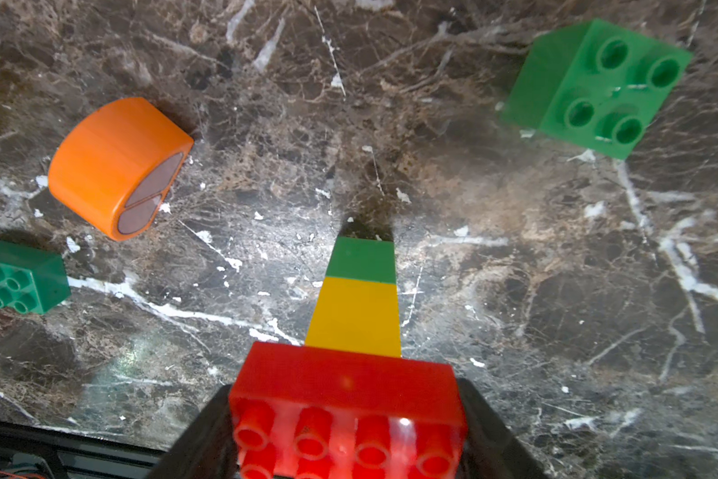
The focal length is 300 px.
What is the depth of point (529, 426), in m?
0.206
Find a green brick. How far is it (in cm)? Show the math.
Pixel: (361, 259)
Opposite edges: (331, 256), (395, 263)
Size in the image = √((395 - 331)² + (263 - 256)²) = 64 px
True size ≈ 3.1 cm
Depth = focal length · true size / size in the image = 300 · 3.1 / 64 = 14.5 cm
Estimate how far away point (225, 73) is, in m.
0.143
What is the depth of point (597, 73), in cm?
9.3
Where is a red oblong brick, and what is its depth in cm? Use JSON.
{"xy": [349, 415], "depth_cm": 8.0}
